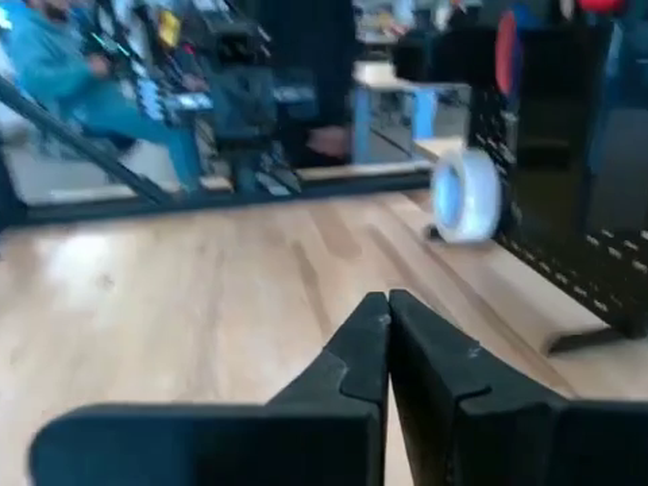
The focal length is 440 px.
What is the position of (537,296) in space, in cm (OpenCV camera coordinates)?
(22.8, 5.7, 45.5)

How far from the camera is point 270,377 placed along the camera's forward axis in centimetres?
35.8

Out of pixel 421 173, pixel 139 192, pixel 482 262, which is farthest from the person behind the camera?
pixel 421 173

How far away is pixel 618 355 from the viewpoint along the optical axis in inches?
14.32

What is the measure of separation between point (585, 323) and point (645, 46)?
0.859 ft

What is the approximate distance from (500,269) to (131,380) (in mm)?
400

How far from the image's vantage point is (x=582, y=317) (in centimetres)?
41.7

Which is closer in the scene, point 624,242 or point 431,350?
point 431,350

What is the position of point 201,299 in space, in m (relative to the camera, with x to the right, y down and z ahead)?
(-0.128, 0.059, 0.470)

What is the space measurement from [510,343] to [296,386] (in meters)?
0.373

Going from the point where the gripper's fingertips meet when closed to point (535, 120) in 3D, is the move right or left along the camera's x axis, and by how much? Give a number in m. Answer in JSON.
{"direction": "right", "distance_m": 0.137}

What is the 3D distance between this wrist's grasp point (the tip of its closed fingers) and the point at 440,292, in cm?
37.9

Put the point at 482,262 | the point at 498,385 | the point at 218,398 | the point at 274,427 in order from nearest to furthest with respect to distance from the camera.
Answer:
the point at 274,427 < the point at 498,385 < the point at 218,398 < the point at 482,262

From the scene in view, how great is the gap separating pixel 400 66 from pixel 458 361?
0.453 m

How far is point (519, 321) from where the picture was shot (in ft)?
1.357

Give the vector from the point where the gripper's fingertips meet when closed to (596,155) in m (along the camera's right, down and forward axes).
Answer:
(0.155, -0.073, 0.158)

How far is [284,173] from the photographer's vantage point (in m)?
0.755

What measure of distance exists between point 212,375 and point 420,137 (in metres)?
2.097

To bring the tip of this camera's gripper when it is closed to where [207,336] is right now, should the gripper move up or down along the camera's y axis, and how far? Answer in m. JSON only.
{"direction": "down", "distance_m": 0.068}

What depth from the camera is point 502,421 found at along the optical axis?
1.94 inches

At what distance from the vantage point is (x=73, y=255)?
0.576 metres

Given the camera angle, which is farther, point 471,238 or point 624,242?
point 471,238

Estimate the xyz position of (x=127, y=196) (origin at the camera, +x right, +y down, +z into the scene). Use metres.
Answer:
(-0.325, -0.077, 0.742)

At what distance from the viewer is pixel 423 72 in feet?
1.402

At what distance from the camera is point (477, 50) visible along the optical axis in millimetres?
418

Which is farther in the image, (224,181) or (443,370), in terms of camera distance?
(224,181)

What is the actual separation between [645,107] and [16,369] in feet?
1.657
